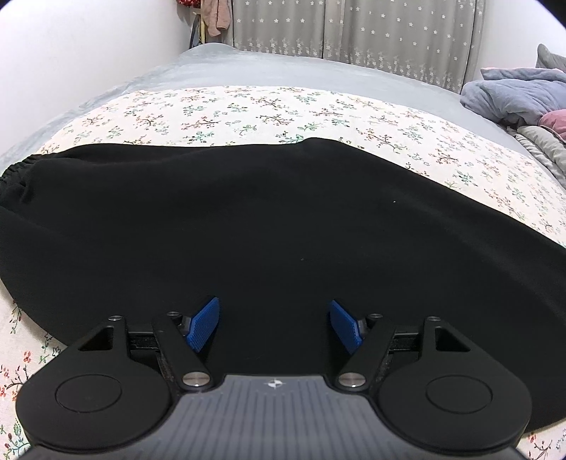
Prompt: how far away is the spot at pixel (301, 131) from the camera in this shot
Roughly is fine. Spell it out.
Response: three hundred forty-two millimetres

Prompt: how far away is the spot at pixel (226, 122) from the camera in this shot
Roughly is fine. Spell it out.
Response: three hundred sixty-three millimetres

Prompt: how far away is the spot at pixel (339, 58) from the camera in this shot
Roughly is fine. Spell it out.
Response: one thousand seven hundred seven millimetres

